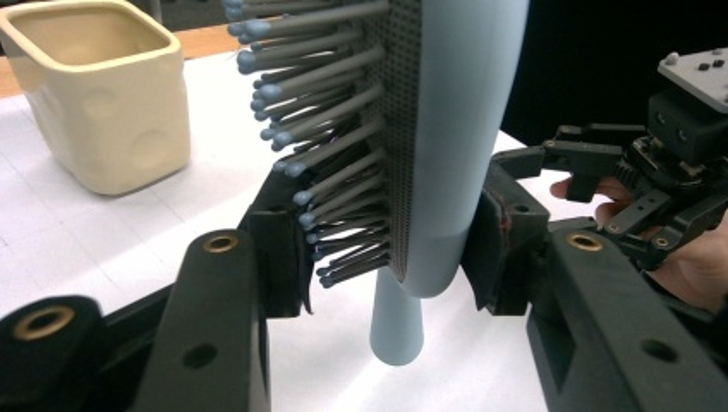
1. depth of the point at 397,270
The point at 397,270 sits about 10.1 centimeters away.
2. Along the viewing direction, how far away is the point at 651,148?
The camera is 23.4 centimeters from the point at 651,148.
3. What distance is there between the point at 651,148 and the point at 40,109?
Best guess: 39.3 centimeters.
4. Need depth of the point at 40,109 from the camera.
24.0 centimeters or so.
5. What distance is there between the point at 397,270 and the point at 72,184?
29.1 centimeters
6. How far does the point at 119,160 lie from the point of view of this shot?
It's roughly 25.4 centimeters from the lens.
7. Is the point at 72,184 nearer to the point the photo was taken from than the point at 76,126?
No.
